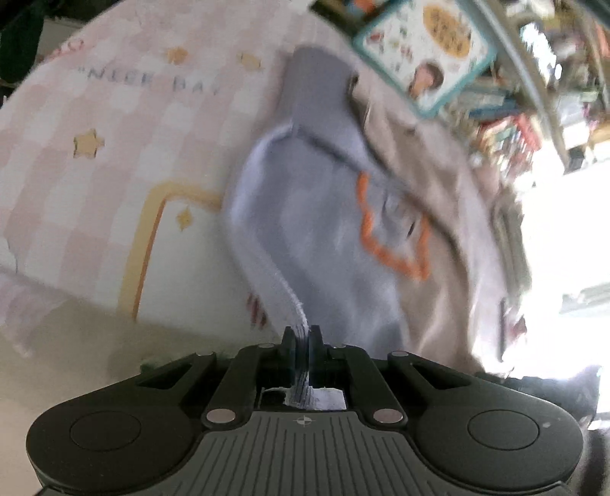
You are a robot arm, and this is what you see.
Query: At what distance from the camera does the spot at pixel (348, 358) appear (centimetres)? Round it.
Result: 9 centimetres
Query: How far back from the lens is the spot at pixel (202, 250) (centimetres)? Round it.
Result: 18 centimetres
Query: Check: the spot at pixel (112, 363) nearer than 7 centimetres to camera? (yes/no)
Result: no
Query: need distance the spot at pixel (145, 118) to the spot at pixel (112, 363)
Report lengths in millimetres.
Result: 171 millimetres
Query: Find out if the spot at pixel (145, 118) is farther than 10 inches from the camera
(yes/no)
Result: no
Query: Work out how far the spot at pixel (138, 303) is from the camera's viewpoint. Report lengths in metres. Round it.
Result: 0.15 metres
